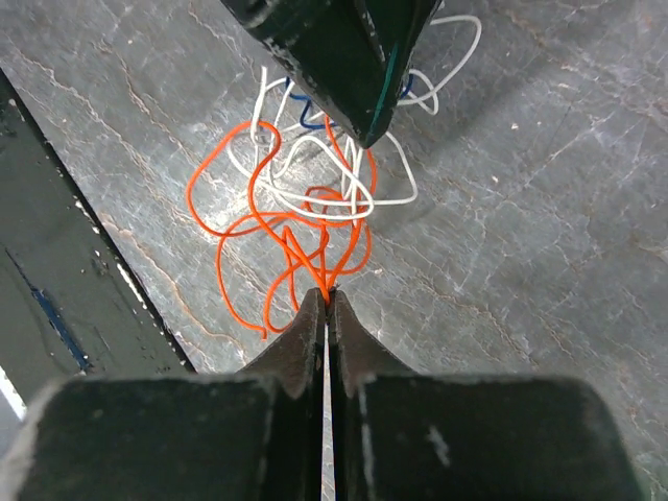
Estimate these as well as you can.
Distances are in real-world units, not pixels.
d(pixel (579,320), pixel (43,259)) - 308 millimetres.
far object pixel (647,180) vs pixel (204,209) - Pixel (204,209).
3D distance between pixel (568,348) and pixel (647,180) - 86 millimetres.
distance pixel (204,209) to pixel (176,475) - 213 millimetres.
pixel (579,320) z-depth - 197 millimetres.
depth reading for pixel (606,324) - 194 millimetres.
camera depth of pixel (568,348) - 199 millimetres.
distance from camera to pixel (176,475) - 30 millimetres.
